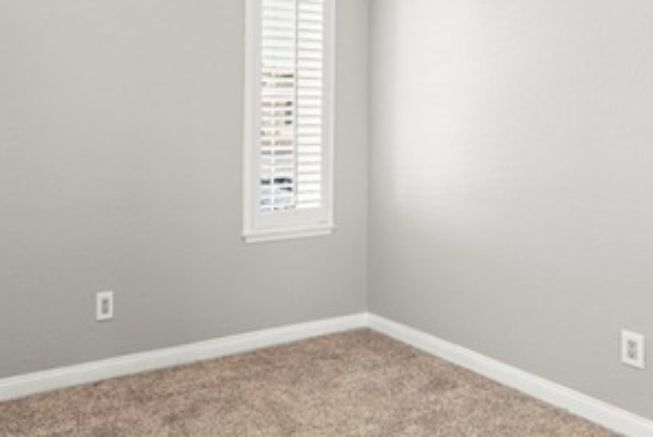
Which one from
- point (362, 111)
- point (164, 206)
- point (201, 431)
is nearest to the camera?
point (201, 431)

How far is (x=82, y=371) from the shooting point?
3.11m

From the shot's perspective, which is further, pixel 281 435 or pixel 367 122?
pixel 367 122

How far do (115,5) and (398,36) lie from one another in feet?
5.03

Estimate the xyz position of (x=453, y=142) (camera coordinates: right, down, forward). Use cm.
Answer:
(60, -38, 357)

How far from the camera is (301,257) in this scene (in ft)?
12.6

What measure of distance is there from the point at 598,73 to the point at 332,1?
4.69 feet

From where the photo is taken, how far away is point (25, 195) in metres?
2.84

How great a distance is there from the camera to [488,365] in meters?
3.52

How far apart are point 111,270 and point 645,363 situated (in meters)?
2.15

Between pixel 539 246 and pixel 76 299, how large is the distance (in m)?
2.02

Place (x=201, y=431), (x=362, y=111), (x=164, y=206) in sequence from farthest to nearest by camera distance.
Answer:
(x=362, y=111) → (x=164, y=206) → (x=201, y=431)

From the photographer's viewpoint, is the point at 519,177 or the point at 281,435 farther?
the point at 519,177

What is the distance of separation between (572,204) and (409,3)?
1316 mm

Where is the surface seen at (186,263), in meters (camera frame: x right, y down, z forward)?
(-0.69, 0.22, 3.40)

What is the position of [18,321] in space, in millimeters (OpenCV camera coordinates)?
(-1312, 441, 2902)

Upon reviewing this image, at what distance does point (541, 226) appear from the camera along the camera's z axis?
3.23m

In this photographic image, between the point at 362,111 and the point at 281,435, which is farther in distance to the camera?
the point at 362,111

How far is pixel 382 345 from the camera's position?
3.87 metres

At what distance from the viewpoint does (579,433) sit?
9.82 feet

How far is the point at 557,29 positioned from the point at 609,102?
14.9 inches

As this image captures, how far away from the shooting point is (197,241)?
135 inches

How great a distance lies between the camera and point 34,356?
2969 mm
